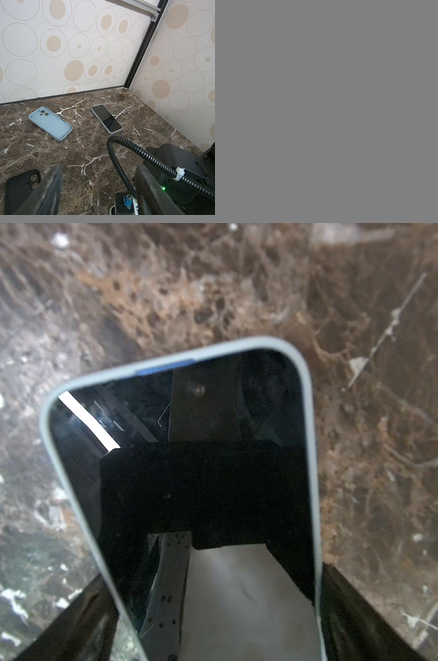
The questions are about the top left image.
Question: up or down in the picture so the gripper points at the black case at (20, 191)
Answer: down

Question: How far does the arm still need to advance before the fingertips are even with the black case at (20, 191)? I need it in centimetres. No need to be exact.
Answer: 12

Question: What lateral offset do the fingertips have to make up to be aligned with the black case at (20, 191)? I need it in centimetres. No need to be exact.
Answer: 17 to the left

